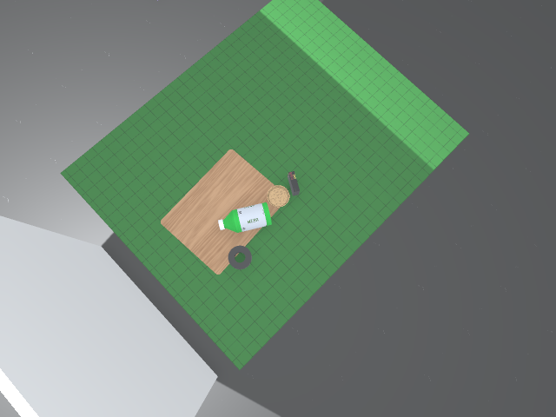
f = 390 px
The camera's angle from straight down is 13°.
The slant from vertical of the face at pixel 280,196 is 90°.
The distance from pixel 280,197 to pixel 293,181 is 7.1 cm.
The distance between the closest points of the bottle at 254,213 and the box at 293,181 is 8.8 cm.
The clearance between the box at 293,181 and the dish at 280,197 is 1.1 cm.
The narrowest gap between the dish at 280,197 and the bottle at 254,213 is 1.2 cm.
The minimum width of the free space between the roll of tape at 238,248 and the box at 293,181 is 21.5 cm.
